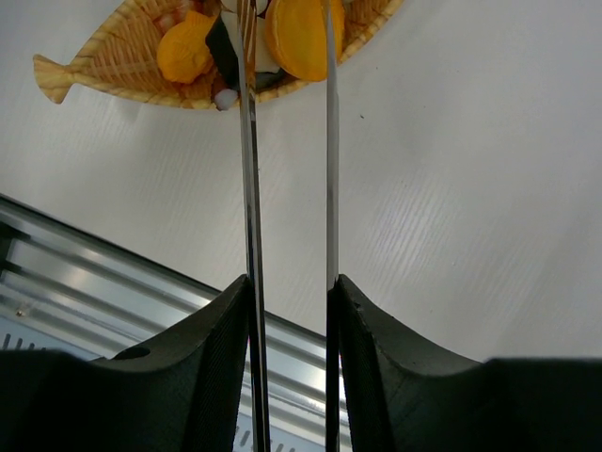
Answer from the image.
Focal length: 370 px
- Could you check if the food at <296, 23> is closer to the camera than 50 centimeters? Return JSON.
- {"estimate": true}
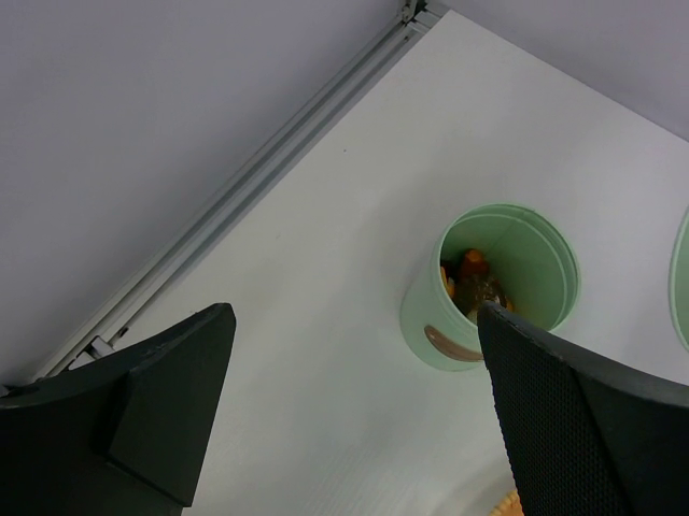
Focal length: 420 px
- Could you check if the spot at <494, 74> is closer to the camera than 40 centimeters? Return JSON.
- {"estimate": false}
